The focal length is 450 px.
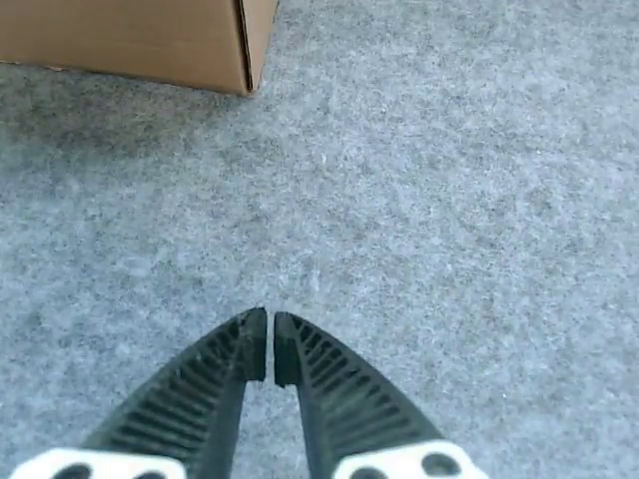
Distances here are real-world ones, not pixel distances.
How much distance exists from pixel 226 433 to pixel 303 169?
0.111 m

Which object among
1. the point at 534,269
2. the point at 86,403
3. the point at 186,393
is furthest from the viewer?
the point at 534,269

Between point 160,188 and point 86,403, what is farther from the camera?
point 160,188

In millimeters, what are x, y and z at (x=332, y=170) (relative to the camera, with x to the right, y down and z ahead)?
(7, -26, 180)

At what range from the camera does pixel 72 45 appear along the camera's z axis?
169 mm

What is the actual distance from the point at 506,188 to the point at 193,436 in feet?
0.496

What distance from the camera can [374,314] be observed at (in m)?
0.163

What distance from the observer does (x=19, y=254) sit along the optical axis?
0.162m

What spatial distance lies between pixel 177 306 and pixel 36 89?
110 millimetres

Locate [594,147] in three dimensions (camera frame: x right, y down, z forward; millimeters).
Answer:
(117, -37, 190)

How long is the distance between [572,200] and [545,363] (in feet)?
0.218

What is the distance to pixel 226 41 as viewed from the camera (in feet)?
0.522

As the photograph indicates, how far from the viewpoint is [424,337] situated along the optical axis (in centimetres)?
16.2

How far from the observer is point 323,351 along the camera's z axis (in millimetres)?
110

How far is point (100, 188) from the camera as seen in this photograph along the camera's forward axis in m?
0.172

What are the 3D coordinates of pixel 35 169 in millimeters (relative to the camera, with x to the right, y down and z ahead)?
(-106, -25, 173)

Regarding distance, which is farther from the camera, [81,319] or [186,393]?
[81,319]

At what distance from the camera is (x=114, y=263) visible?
0.534 feet

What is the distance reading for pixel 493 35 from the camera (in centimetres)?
20.7

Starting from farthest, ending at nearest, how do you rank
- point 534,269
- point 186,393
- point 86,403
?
point 534,269 > point 86,403 > point 186,393

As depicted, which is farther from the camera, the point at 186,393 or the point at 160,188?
the point at 160,188

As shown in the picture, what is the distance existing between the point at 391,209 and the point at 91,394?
0.406 feet

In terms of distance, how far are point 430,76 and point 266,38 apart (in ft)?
0.239
